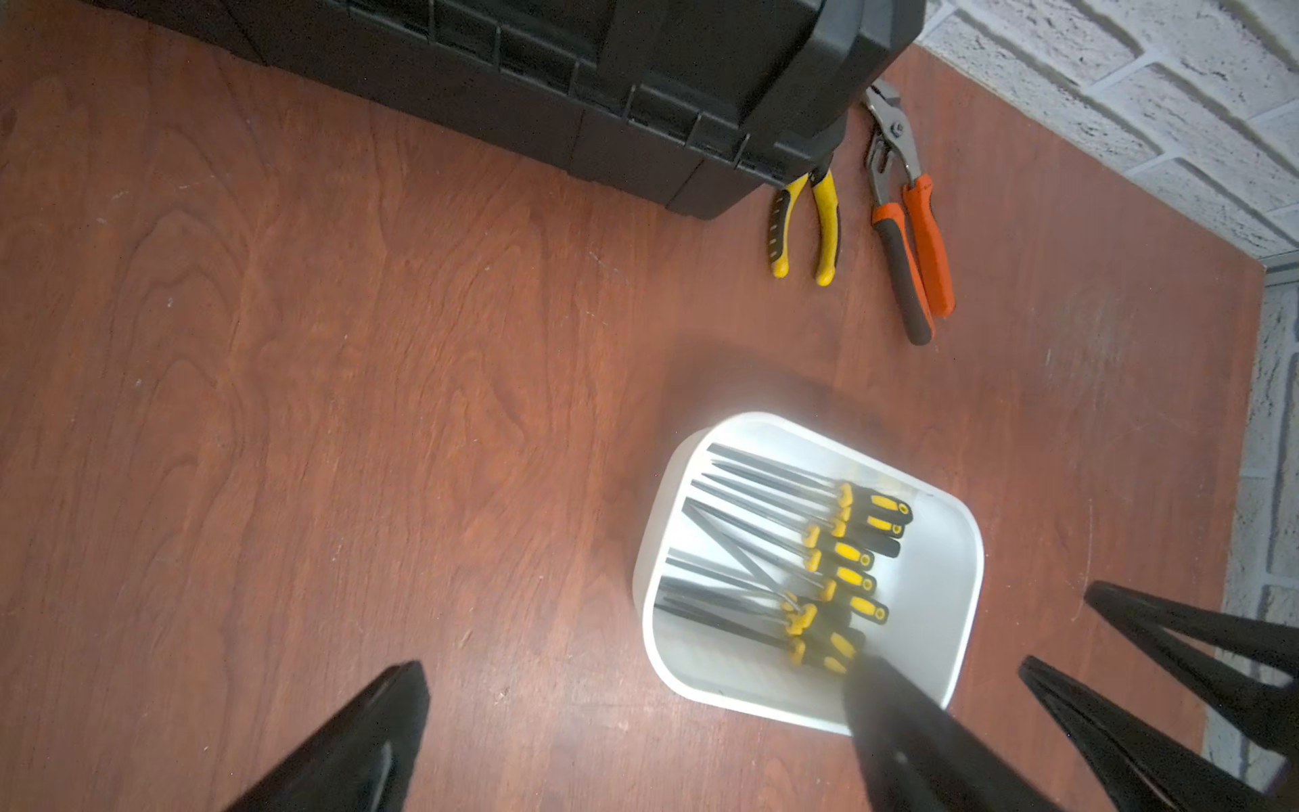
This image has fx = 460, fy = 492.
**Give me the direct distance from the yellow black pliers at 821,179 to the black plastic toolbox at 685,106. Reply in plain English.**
The Euclidean distance from the yellow black pliers at 821,179 to the black plastic toolbox at 685,106 measures 19.2 cm.

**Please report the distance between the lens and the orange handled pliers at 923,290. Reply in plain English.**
The range from the camera to the orange handled pliers at 923,290 is 39.2 cm.

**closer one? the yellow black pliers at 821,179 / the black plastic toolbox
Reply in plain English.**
Of the yellow black pliers at 821,179 and the black plastic toolbox, the shallower in depth is the black plastic toolbox.

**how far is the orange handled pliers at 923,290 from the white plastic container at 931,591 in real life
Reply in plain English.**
The white plastic container at 931,591 and the orange handled pliers at 923,290 are 23.2 cm apart.

